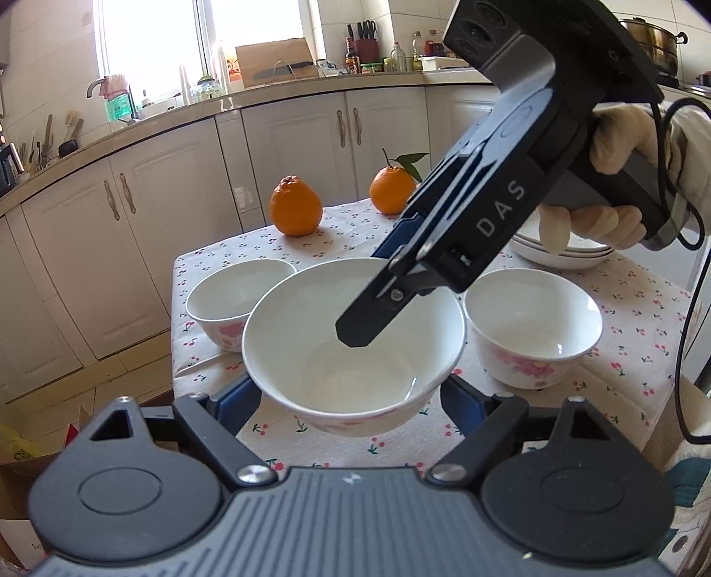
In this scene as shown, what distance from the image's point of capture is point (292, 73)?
1.257 meters

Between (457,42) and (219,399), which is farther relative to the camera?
(457,42)

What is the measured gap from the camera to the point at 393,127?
1.199 metres

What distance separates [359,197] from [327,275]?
1153 millimetres

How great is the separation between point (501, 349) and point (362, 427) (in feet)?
0.370

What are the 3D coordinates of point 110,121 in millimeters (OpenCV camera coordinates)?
(-1071, -783, 1014)

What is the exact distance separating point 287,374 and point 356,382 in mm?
37

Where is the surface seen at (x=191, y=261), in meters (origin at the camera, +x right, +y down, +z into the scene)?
(-0.261, -0.061, 0.491)

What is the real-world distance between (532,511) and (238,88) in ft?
5.346

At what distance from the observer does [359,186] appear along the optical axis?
1.263 meters

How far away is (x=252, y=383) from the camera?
0.133 m

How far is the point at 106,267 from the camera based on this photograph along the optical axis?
2.992ft

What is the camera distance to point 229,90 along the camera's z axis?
1.200m

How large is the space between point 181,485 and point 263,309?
0.131 metres

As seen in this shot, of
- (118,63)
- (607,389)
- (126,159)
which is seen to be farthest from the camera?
(118,63)

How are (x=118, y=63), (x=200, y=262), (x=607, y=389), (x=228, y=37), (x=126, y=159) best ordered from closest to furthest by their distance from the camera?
1. (x=607, y=389)
2. (x=200, y=262)
3. (x=126, y=159)
4. (x=118, y=63)
5. (x=228, y=37)

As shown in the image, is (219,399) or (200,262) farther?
(200,262)

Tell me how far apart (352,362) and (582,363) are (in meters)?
0.202

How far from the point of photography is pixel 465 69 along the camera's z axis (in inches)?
35.46

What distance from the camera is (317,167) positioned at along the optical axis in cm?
114.6

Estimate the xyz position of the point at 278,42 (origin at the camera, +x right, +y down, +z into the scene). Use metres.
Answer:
(-0.355, -1.230, 1.210)

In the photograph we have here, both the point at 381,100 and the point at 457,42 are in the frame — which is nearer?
the point at 457,42

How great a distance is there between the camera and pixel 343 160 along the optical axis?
1.177 meters
